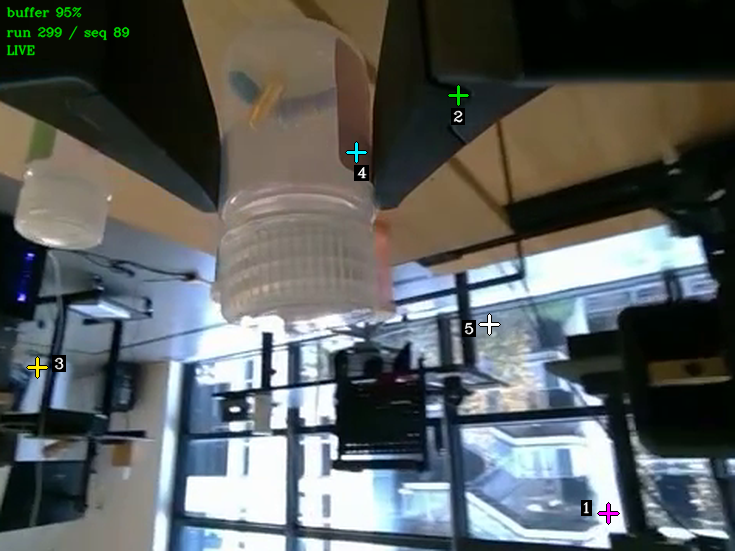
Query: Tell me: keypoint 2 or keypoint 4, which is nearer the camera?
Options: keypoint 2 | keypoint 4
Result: keypoint 2
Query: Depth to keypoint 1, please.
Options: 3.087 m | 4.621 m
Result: 3.087 m
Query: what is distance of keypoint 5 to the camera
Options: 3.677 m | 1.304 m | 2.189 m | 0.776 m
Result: 3.677 m
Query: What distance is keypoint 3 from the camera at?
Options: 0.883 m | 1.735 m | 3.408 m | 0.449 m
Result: 3.408 m
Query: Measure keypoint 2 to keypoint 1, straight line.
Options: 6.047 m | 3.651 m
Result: 3.651 m
